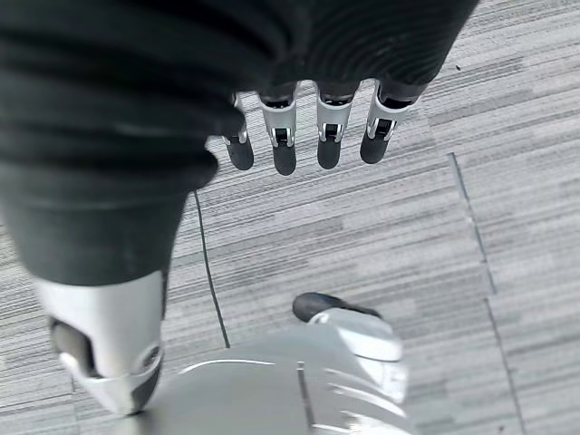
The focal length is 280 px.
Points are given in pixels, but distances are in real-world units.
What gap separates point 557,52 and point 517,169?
0.268 meters

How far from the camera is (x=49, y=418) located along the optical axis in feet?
2.180

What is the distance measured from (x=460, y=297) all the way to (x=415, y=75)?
23.82 inches

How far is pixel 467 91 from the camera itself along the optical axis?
59.1 cm

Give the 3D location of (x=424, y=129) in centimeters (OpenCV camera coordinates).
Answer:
(30.9, -21.2, 59.6)

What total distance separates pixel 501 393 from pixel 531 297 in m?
0.193

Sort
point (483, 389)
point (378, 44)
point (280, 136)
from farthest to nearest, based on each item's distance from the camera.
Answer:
point (483, 389) → point (280, 136) → point (378, 44)

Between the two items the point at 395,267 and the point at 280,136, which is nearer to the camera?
the point at 280,136

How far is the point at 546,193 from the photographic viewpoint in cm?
55.7

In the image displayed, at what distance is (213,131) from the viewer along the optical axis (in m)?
0.067

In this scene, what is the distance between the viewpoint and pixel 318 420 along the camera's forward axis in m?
0.168

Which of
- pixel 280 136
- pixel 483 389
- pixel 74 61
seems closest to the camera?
pixel 74 61

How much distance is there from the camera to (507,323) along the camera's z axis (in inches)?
21.66

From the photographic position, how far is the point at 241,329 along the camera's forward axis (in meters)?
0.617

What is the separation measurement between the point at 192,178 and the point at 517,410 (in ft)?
2.496

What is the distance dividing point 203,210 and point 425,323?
1.717ft

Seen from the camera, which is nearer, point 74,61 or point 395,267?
point 74,61

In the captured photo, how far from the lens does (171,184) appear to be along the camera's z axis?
0.060 metres

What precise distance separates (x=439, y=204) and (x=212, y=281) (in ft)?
1.656

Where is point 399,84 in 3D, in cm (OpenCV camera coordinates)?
(3.8, -4.6, 8.9)

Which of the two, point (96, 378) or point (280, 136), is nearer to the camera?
point (96, 378)

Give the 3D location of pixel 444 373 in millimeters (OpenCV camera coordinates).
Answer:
(328, 279, 558)

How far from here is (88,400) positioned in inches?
25.60
